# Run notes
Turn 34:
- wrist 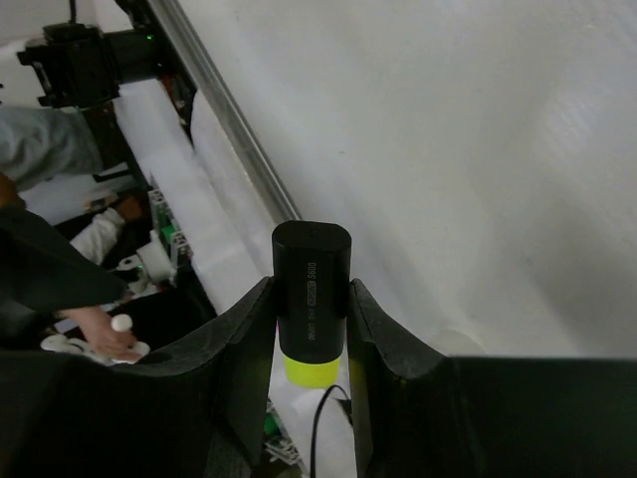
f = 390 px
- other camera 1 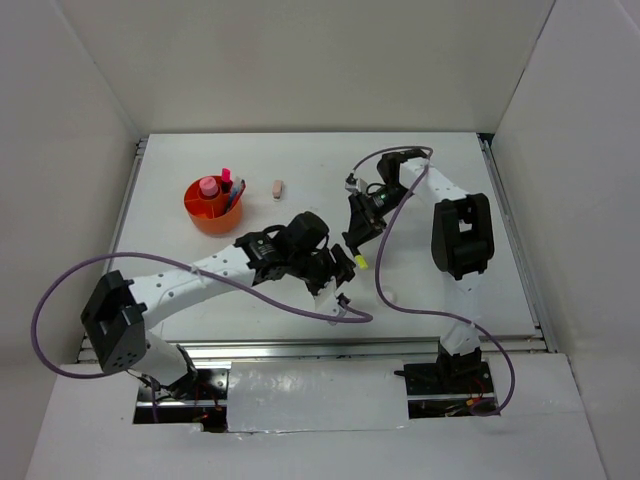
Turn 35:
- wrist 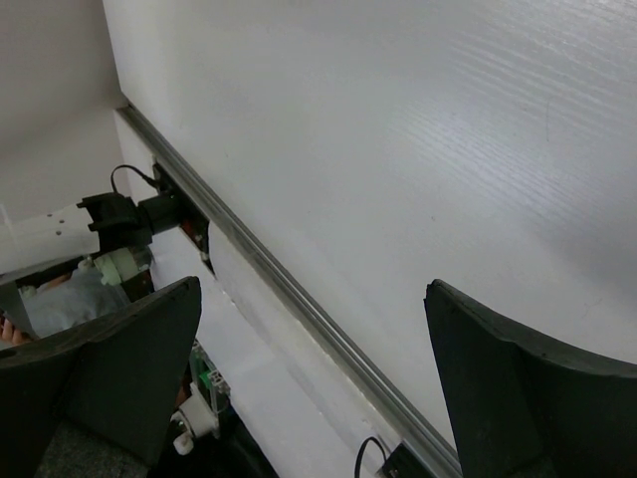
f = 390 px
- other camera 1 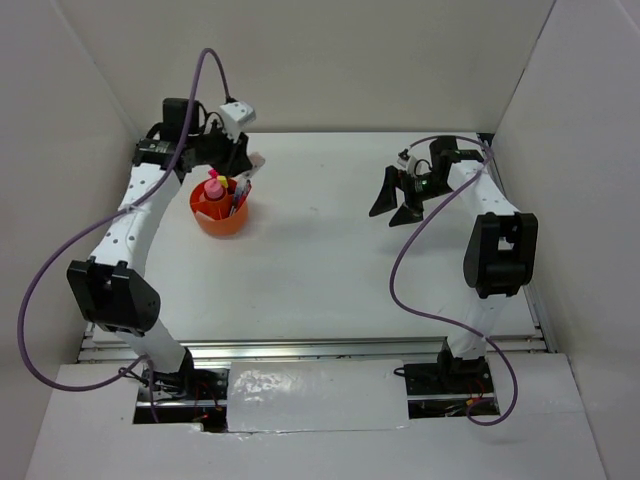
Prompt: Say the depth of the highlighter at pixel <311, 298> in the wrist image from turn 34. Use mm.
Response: 129mm

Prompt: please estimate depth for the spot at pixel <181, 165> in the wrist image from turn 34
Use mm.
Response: 687mm

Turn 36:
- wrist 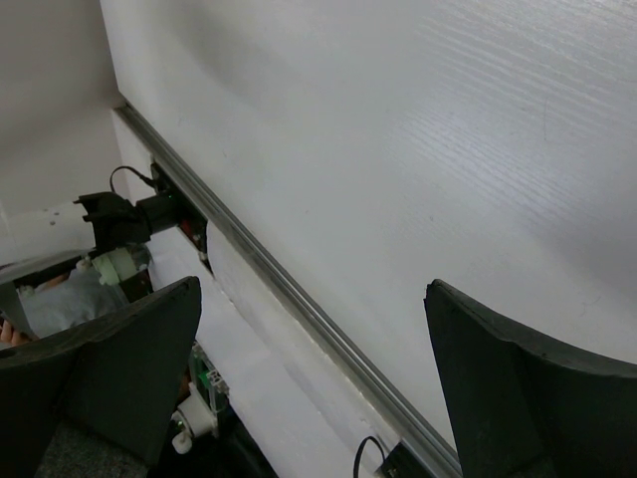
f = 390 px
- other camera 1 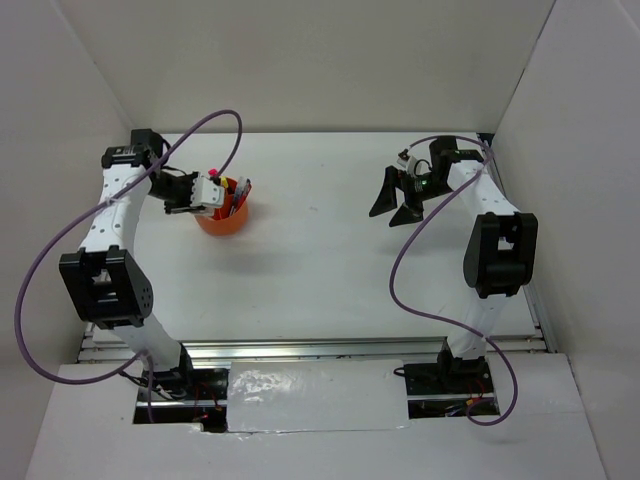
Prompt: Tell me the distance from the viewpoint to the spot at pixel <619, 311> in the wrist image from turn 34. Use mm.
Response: 172mm

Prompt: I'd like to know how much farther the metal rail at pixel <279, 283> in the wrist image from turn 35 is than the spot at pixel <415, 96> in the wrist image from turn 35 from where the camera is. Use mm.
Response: 260mm

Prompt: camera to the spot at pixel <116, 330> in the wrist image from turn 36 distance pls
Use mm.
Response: 92mm

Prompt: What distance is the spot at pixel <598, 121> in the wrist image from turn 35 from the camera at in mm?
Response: 180mm

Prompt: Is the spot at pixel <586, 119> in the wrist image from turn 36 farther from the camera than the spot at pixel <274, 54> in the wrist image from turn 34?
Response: No

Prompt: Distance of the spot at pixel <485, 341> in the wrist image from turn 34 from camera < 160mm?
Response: No

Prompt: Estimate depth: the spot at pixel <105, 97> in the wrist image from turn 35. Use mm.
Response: 766mm

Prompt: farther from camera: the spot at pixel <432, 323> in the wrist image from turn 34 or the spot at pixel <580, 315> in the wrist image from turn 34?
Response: The spot at pixel <432, 323> in the wrist image from turn 34

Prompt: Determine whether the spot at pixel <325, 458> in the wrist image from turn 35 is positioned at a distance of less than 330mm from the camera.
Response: No

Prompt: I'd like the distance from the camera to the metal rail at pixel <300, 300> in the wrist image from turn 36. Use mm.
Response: 478mm

